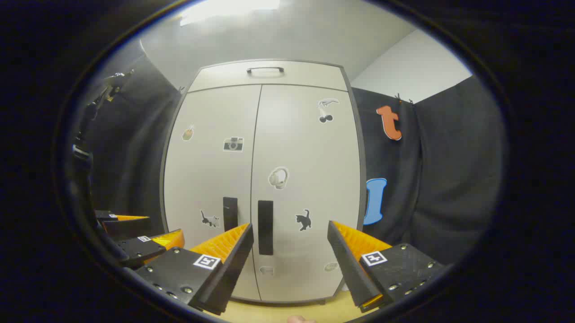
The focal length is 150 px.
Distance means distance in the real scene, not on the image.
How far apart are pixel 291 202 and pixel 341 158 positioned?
166mm

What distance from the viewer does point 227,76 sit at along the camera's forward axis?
1.169 ft

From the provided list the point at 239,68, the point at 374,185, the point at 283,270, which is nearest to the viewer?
the point at 283,270

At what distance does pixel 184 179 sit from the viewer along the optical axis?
30.1cm

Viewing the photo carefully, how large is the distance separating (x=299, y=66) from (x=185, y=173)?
51.8 centimetres

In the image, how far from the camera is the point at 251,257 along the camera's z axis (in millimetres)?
272

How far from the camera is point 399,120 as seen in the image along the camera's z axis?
1.767 ft

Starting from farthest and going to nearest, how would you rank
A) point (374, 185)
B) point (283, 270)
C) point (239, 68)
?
point (374, 185)
point (239, 68)
point (283, 270)

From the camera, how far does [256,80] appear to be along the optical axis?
1.187ft

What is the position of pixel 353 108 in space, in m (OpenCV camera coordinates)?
(0.189, -0.187, 0.358)

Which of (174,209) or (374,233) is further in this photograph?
(374,233)

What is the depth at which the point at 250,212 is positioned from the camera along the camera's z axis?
0.970 feet

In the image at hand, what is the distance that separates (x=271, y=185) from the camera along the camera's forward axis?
308mm

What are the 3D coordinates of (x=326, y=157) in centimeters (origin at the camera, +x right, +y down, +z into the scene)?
(8.9, -2.1, 32.6)

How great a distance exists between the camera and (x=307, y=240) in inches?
11.33

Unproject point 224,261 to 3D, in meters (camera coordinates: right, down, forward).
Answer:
(-0.045, 0.078, 0.073)

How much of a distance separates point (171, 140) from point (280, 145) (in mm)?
310

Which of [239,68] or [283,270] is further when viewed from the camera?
[239,68]

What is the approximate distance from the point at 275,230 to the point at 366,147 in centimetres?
46.4

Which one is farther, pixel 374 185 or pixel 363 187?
pixel 374 185

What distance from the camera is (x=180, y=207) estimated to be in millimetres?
290

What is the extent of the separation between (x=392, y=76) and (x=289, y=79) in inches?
52.79

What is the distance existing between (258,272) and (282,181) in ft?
0.922
